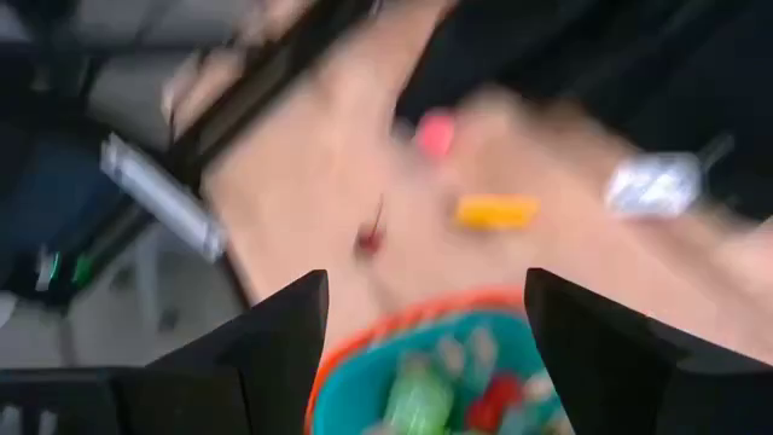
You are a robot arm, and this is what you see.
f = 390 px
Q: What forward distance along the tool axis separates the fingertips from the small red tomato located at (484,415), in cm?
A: About 11.8 cm.
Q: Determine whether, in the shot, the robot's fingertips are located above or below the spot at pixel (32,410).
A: Above.
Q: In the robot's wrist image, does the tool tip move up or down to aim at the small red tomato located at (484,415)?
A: Down.
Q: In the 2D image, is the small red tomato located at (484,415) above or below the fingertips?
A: Below.
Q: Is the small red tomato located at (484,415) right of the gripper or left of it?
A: Right.
